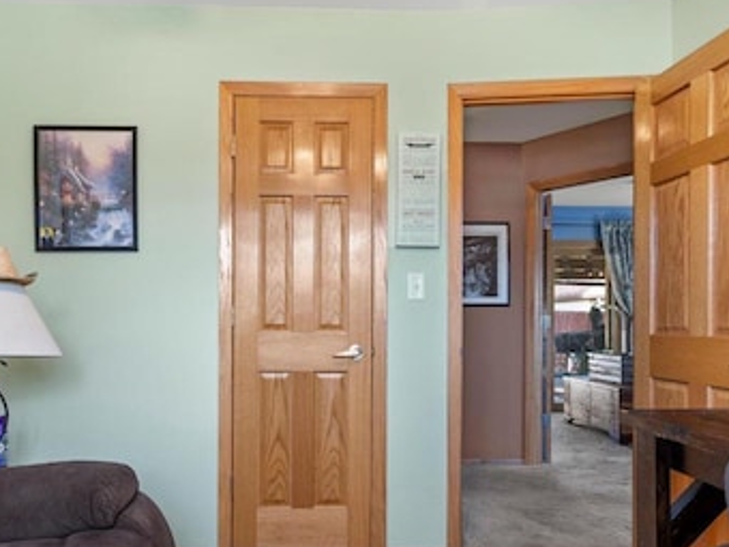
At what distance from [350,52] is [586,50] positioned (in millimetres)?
1024

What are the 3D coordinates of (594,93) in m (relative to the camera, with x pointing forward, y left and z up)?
(2.83, -0.98, 0.76)

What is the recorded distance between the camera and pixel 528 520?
3.27m

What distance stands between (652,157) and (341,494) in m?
1.92

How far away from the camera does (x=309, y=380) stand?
2.71 m

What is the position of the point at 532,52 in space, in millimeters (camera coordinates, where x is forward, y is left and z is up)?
(2868, -725, 954)

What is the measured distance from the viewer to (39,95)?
267cm

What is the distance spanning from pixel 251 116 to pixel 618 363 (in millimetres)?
4528

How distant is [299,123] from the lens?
2.80 metres

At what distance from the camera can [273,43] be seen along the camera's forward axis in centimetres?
280

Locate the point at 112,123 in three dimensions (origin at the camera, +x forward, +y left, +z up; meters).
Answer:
(2.69, 1.11, 0.65)

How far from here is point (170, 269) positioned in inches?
105

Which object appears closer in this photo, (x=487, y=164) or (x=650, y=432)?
(x=650, y=432)

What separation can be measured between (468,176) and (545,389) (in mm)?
1740

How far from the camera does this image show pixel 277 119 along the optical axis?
2788 millimetres

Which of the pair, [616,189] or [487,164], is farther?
[616,189]

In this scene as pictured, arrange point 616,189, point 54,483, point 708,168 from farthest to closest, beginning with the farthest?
point 616,189 → point 708,168 → point 54,483

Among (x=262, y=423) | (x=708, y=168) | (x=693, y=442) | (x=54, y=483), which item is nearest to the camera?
(x=693, y=442)

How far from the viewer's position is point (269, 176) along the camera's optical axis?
277 cm

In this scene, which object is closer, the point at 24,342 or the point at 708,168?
the point at 24,342

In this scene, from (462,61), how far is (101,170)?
165 centimetres

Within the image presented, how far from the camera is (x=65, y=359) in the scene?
2598mm

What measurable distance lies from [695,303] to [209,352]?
191 cm
